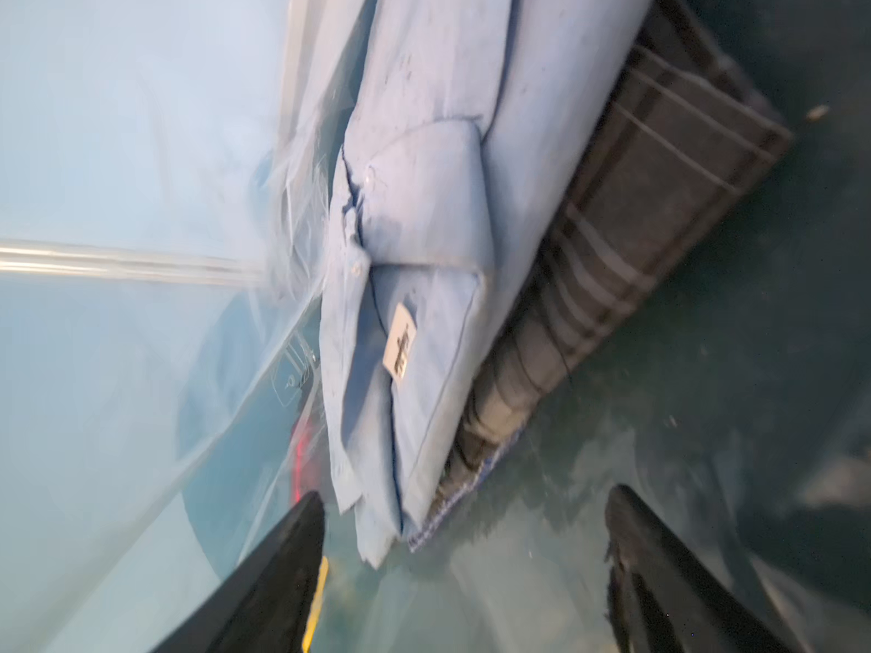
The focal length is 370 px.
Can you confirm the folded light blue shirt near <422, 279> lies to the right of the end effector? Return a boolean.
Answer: False
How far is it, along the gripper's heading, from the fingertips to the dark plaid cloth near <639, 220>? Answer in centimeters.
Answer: 2.5 cm.
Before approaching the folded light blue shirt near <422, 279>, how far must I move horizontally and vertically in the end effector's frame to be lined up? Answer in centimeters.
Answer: It's 1.5 cm left and 4.0 cm up.
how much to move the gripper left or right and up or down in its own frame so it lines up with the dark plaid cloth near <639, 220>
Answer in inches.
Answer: Move 1.6 in right and 2.7 in up.
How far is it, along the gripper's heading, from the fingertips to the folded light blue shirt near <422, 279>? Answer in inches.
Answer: That'd be 2.4 in.
